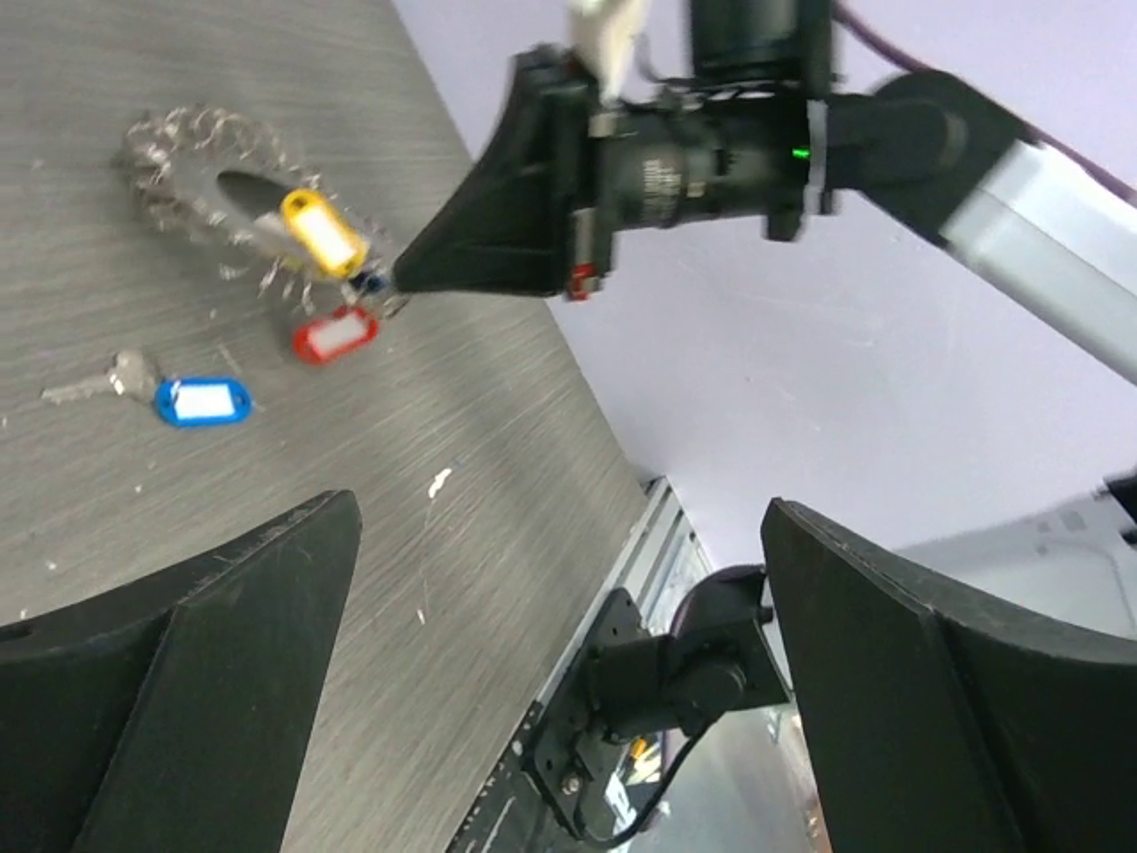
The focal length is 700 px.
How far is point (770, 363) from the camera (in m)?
0.698
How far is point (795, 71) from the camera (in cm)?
31.1
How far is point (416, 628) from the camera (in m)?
0.387
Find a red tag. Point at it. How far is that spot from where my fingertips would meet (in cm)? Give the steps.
Where the fingertips would meet: pixel (558, 509), depth ≈ 14.9 cm
Red tag: pixel (334, 333), depth ≈ 37.0 cm
Ahead = object depth − fingertip depth = 37.0 − 14.9 = 22.1 cm
Right of the fingertips ≈ -12.2 cm
Down from the fingertips ≈ -6.8 cm
Straight-line distance = √(ahead² + right² + down²) = √(22.1² + (-12.2)² + (-6.8)²) = 26.1 cm
